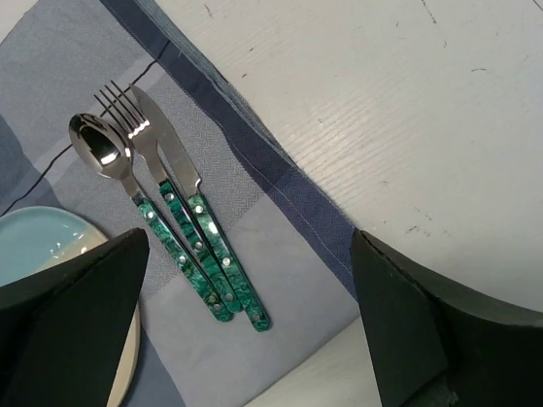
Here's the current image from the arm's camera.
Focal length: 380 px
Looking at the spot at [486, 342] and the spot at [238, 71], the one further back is the spot at [238, 71].
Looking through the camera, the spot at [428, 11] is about 26.9 cm away.
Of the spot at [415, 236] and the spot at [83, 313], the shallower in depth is the spot at [83, 313].
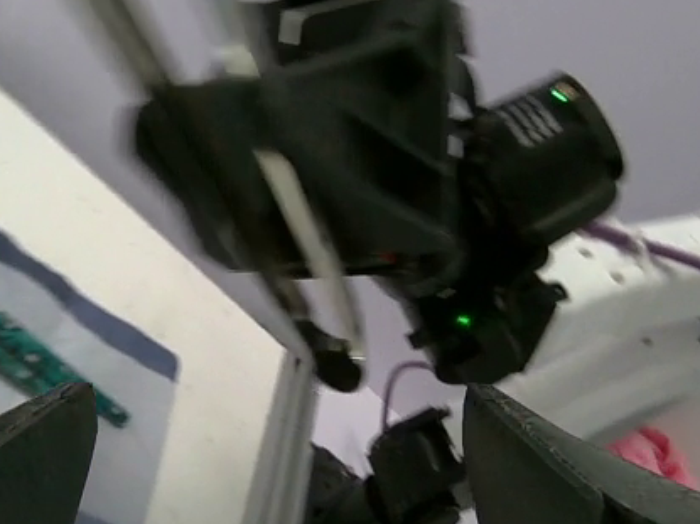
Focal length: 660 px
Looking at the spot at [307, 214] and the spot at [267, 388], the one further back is the spot at [267, 388].
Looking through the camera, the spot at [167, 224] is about 75.3 cm away.
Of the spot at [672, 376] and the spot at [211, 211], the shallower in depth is the spot at [211, 211].
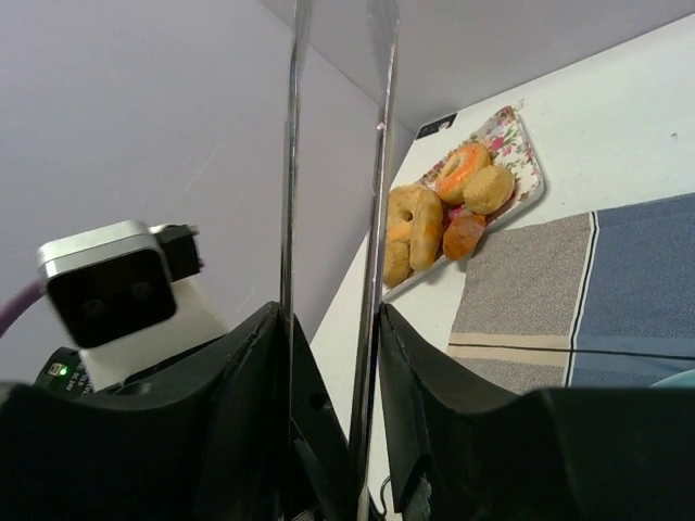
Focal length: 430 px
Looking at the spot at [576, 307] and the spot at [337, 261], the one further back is the spot at [337, 261].
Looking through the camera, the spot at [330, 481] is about 13.9 cm away.
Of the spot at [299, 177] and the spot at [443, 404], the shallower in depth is the spot at [443, 404].
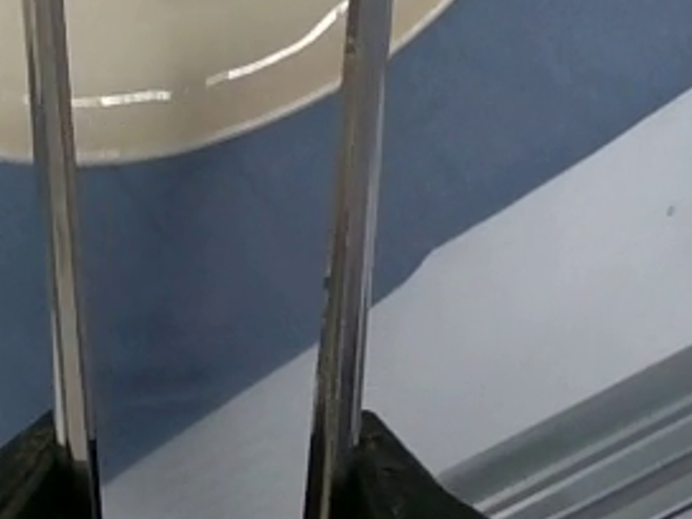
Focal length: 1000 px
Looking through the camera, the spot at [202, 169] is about 22.0 cm away.
